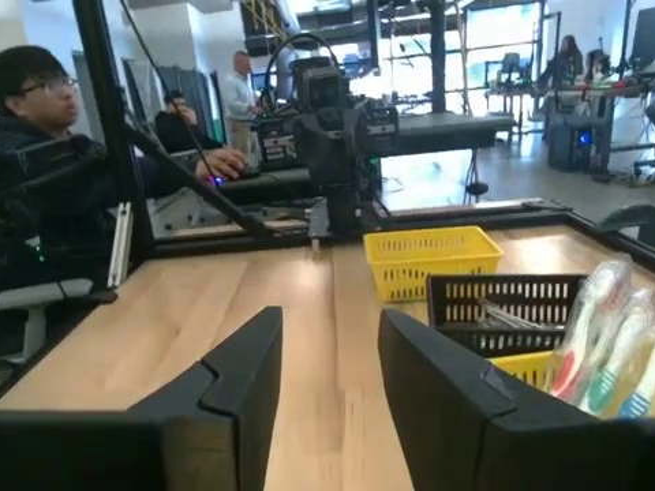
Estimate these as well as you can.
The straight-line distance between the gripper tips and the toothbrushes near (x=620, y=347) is 11in.
